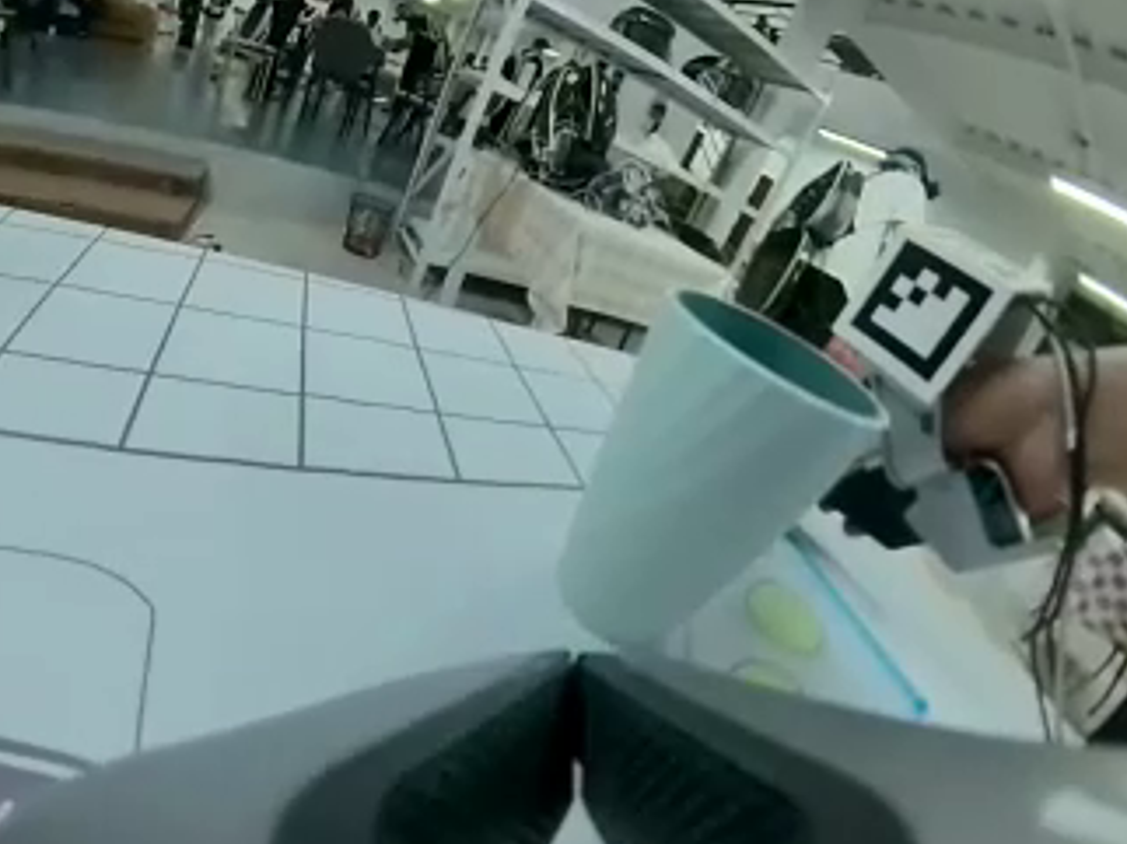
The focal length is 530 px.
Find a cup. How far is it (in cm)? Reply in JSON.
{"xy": [712, 464], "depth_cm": 14.2}
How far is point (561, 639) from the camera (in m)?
0.182
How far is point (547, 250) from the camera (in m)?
1.343
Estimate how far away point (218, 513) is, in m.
0.161
